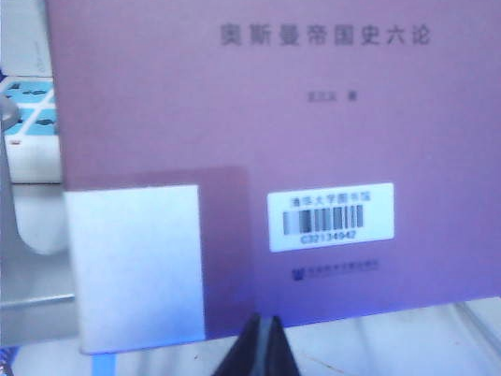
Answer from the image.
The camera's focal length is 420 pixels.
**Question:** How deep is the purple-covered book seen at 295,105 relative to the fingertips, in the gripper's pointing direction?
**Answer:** 5.2 centimetres.

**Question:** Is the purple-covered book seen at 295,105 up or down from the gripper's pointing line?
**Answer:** Up.

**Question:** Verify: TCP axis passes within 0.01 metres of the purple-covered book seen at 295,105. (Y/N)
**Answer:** N

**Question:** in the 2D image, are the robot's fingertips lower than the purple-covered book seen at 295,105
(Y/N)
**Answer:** Y.

